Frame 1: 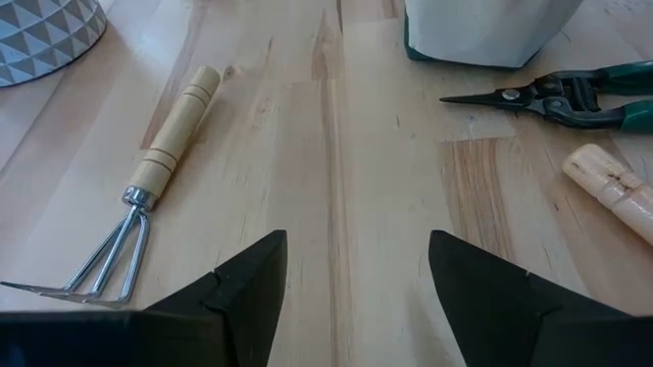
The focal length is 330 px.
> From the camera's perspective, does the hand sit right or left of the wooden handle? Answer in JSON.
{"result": "left"}
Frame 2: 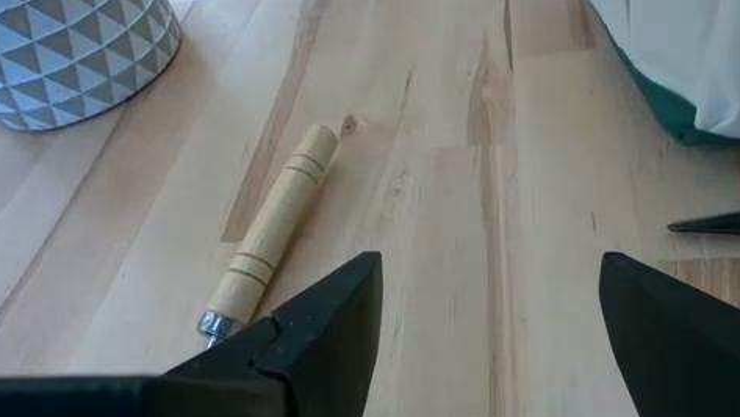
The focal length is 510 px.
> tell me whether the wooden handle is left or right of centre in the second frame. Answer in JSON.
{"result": "left"}
